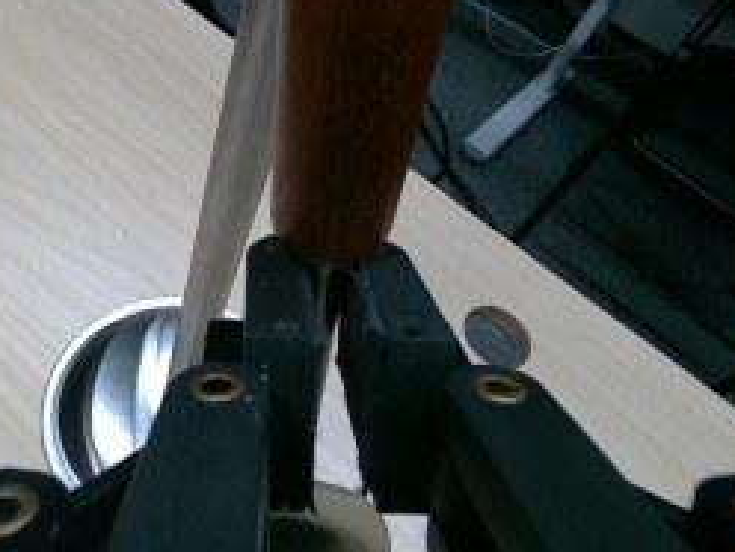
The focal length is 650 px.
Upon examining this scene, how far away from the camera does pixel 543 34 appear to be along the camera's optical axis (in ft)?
6.197

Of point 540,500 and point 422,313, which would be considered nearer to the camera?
point 540,500

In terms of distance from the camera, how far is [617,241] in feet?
4.937

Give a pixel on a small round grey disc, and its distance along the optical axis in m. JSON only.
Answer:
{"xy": [499, 333], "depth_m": 0.482}

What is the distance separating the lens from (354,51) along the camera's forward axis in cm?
7.3

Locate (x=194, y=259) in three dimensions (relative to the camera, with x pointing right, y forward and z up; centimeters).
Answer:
(-6.5, 23.4, 0.6)

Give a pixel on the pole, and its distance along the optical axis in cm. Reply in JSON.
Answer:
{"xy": [238, 143], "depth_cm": 18.1}

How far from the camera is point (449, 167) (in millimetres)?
1479

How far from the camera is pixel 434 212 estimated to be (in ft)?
1.693

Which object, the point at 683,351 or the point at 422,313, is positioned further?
the point at 683,351

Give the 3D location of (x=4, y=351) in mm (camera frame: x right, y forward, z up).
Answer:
(-210, 348, -45)

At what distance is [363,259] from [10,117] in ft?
1.448

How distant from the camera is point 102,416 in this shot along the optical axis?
34.8 cm

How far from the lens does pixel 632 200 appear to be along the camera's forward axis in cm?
159.7

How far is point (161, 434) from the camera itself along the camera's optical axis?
0.205ft

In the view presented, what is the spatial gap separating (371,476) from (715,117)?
1187mm

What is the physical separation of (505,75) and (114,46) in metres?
1.388

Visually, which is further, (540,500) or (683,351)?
(683,351)

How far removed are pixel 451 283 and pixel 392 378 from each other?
1.345ft

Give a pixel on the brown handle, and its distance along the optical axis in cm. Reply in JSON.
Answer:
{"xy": [366, 54], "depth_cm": 7.3}
